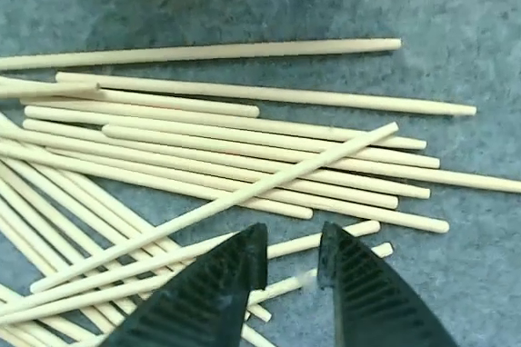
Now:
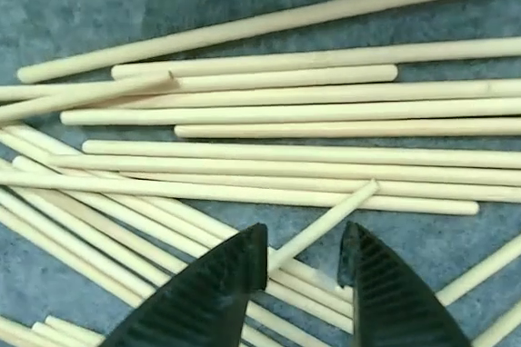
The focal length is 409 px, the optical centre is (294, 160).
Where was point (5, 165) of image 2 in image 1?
out of view
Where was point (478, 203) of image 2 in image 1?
[312, 210]
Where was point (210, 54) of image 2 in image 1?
[132, 70]
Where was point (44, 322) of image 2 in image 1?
out of view
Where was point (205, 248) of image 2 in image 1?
[100, 219]
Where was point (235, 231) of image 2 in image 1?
[126, 208]
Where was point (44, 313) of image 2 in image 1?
out of view
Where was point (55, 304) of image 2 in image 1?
out of view
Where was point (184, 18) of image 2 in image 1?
[117, 40]
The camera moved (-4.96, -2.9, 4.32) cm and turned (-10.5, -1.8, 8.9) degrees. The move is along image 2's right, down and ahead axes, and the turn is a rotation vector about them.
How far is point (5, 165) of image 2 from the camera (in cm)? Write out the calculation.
In image 1: out of view, so can't triangulate
Depth by eye ≈ 15.8 cm
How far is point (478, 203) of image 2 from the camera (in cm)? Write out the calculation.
In image 1: (312, 210)
Lens distortion: small
With the camera's turn undone = (312, 210) rotated by (10.5, 1.8, -8.9) degrees = (326, 131)
Disparity in x = 326 - 478 = -152 px
Pixels from centre = 326 - 294 = 32 px
Depth = (focal length · move right - pixels from centre · move ahead) / disparity = (409 · (-4.96) - 32 · 4.32) / (-152) = (-2028.64 - 138.24) / (-152) = -2166.88 / (-152) = 14.3 cm
